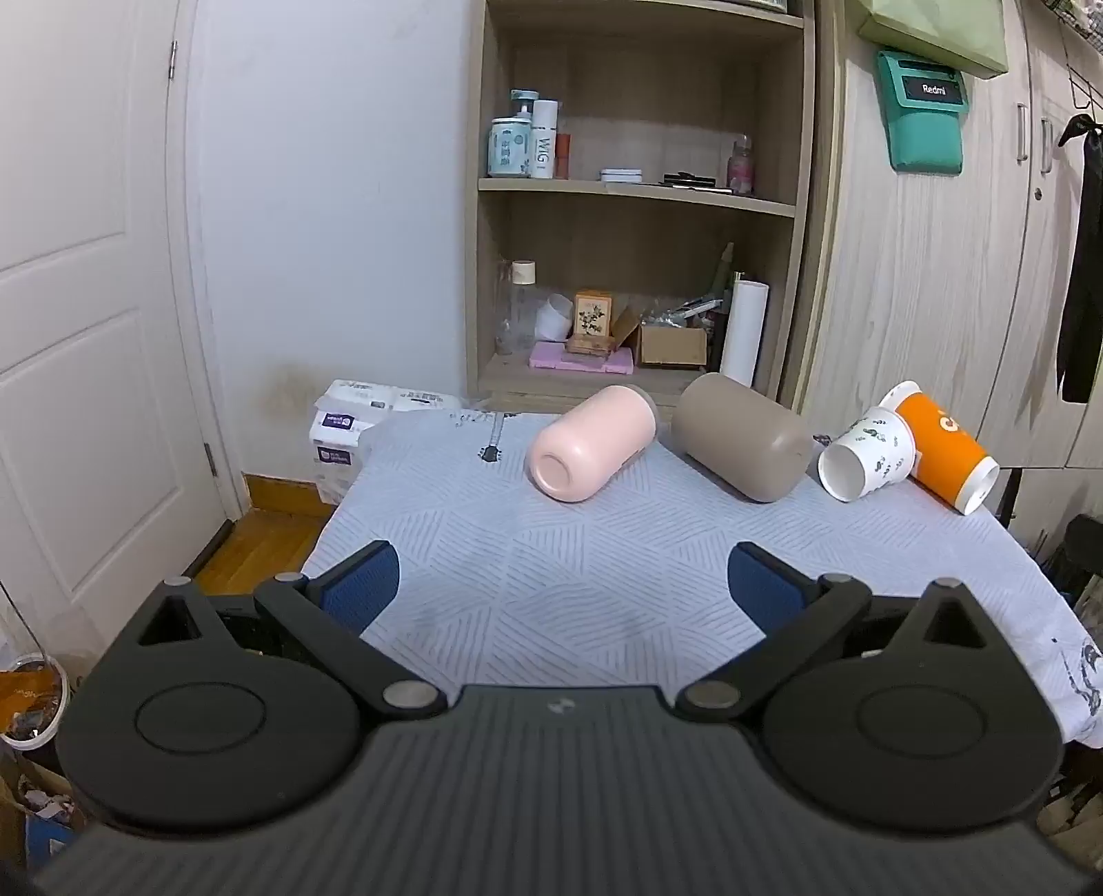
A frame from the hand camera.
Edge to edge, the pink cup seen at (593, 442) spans 58 millimeters.
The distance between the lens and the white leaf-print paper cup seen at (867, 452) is 370 millimeters.
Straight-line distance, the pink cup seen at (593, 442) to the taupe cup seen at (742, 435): 115 millimeters.
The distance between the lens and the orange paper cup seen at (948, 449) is 377 millimeters.
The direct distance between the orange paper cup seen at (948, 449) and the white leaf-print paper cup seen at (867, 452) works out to 108 millimeters.
